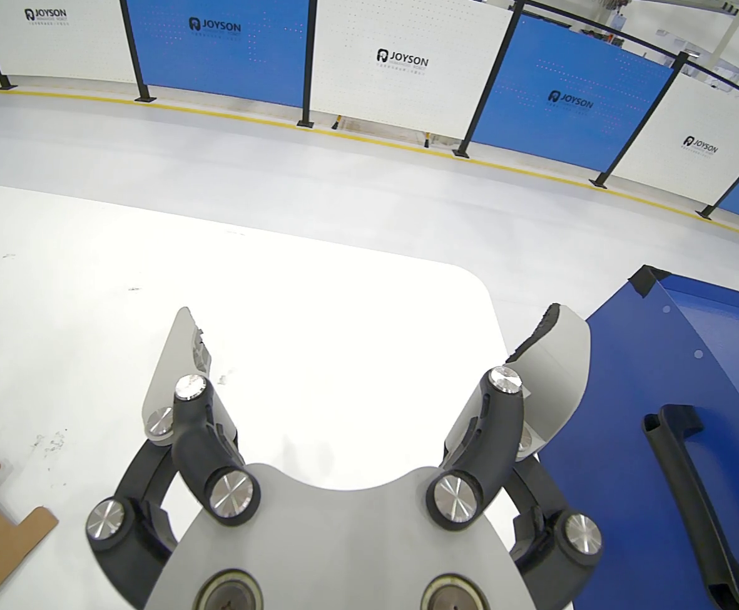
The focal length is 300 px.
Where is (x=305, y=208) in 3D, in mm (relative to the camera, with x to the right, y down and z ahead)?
(-399, -522, 1634)

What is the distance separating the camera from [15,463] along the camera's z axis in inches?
7.64

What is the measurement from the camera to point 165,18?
6.094 ft

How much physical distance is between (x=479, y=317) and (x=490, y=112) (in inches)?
106.34

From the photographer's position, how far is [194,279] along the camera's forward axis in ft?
1.114

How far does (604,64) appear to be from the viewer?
2.133 m

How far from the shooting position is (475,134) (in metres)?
2.533

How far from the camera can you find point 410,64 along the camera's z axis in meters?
2.148

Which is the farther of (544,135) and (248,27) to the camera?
(544,135)

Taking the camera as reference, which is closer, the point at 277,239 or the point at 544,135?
the point at 277,239

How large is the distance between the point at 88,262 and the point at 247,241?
0.182 metres

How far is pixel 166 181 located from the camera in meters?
1.558

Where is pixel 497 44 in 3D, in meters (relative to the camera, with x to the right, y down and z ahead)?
(0.924, -1.881, 2.061)

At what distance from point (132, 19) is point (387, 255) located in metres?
3.017

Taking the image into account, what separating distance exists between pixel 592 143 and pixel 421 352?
3273mm

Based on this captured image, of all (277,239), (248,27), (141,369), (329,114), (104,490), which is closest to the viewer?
(104,490)

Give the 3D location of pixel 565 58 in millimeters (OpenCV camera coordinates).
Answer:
(1465, -1835, 2119)

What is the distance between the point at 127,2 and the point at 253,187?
1.806 meters

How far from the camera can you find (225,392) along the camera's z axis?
264mm

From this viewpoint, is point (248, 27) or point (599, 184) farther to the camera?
point (599, 184)

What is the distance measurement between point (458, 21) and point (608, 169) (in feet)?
6.269

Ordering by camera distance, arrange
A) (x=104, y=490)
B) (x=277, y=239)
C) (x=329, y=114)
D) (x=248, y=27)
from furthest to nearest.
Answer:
(x=329, y=114)
(x=248, y=27)
(x=277, y=239)
(x=104, y=490)

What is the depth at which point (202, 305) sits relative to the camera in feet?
1.044
